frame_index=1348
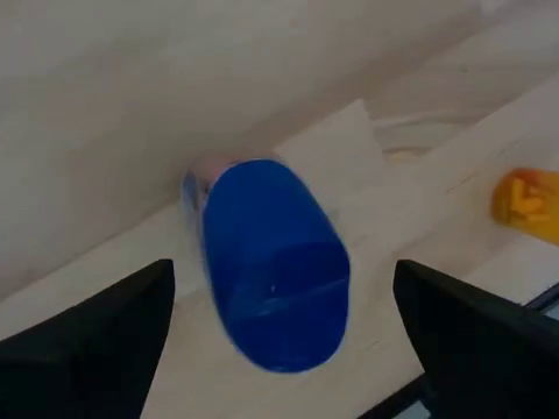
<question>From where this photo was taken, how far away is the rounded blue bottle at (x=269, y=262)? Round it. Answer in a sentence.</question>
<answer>The camera is 10 centimeters from the rounded blue bottle at (x=269, y=262).</answer>
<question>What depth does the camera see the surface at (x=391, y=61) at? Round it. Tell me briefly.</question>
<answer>Close to 20 centimeters.</answer>
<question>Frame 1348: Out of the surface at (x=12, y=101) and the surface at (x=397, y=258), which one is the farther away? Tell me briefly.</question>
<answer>The surface at (x=397, y=258), I'd say.</answer>
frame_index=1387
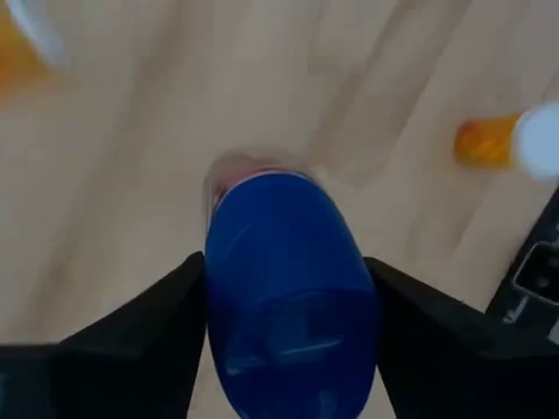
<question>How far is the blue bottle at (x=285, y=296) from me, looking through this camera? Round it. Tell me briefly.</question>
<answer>8 centimeters, roughly.</answer>
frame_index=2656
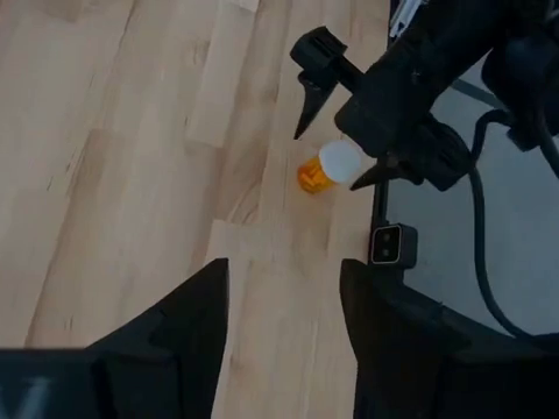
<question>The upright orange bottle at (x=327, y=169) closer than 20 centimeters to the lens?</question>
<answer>No.</answer>
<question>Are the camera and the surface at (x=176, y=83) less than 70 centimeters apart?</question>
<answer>Yes.</answer>
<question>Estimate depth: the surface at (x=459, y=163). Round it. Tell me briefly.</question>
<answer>Looks like 33 centimeters.</answer>
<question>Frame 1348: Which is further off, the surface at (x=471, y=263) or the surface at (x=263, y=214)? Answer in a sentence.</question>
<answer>The surface at (x=471, y=263) is further.</answer>
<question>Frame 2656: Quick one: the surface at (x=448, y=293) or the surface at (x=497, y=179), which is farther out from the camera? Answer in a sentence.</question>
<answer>I'd go with the surface at (x=497, y=179).</answer>
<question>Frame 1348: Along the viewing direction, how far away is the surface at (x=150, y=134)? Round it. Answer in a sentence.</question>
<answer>The camera is 17 centimeters from the surface at (x=150, y=134).</answer>
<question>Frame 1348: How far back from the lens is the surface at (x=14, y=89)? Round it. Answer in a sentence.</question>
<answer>Its depth is about 14 centimeters.</answer>
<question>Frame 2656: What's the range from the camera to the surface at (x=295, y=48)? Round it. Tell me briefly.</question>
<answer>About 33 centimeters.</answer>
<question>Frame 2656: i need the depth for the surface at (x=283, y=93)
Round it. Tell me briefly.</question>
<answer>47 centimeters from the camera.</answer>
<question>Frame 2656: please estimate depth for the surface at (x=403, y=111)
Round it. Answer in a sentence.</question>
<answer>The surface at (x=403, y=111) sits about 29 centimeters away.</answer>
